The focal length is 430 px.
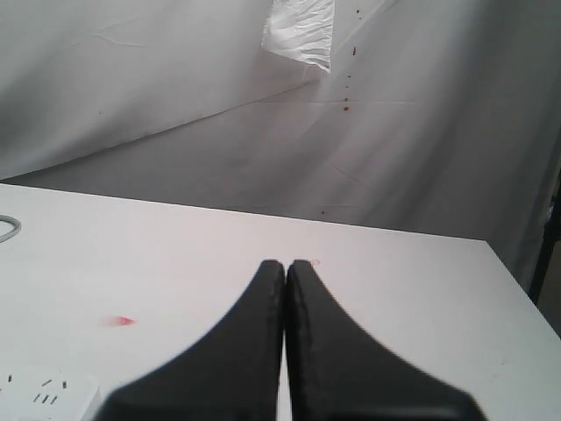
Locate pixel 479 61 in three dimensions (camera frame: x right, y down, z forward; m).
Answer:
(0.440, -0.286, 0.964)

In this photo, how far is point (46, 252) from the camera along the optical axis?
0.556 metres

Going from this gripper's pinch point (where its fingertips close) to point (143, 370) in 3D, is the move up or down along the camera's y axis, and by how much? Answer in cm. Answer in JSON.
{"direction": "down", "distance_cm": 13.0}

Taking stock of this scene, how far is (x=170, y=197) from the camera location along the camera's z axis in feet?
3.398

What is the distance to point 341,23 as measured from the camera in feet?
3.039

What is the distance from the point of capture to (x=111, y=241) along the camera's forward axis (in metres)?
0.595

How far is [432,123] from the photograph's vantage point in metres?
1.008

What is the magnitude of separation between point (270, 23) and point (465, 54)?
0.438 m

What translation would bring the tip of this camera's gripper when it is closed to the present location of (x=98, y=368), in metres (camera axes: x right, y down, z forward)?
(-0.165, 0.126, 0.273)

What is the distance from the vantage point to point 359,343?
0.075 m

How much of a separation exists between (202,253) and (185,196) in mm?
468

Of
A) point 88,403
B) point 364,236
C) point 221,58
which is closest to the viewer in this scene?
point 88,403

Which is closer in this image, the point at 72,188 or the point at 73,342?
the point at 73,342

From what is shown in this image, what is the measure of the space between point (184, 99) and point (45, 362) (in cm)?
66.6

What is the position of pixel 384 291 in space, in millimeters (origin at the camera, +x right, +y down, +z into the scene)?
(133, 128, 555)

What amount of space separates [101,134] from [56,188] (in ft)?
0.562

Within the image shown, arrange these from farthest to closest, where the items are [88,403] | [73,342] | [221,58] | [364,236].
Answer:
[221,58] → [364,236] → [73,342] → [88,403]

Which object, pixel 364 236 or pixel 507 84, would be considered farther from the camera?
pixel 507 84

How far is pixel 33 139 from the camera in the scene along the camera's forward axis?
3.127 feet

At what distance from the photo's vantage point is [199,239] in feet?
2.061

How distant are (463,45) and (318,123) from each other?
1.160 feet

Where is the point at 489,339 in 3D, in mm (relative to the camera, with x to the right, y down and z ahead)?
(235, 167, 490)

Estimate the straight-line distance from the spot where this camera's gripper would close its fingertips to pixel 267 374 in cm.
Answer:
5.7

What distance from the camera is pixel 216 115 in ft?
3.195

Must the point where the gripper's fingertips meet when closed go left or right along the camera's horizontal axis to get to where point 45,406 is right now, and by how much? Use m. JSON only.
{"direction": "left", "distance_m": 0.170}

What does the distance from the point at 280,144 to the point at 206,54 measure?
10.01 inches

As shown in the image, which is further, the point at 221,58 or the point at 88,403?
the point at 221,58
